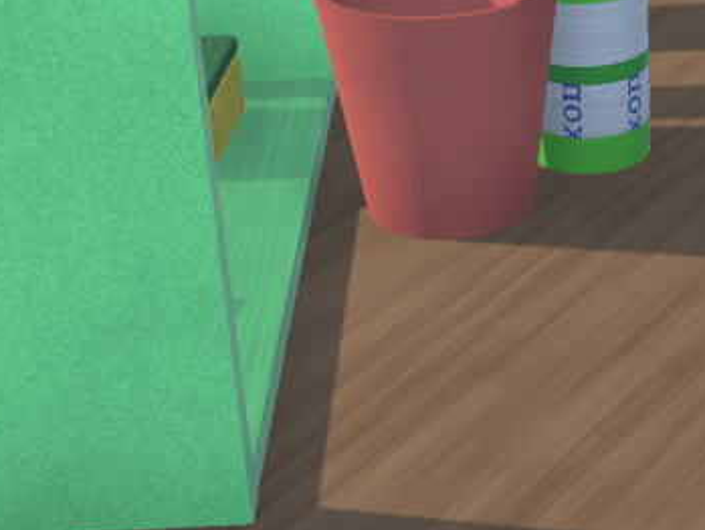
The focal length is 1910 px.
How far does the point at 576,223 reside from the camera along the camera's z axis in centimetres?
69.1

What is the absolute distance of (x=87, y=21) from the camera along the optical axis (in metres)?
0.473

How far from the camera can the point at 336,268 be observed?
2.214 ft

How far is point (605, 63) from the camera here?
71.0cm

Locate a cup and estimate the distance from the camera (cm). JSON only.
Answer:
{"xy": [443, 79], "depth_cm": 65.0}

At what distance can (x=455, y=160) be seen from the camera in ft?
2.193

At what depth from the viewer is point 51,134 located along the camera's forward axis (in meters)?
0.487

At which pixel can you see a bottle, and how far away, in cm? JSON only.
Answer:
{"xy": [594, 21], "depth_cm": 70.2}
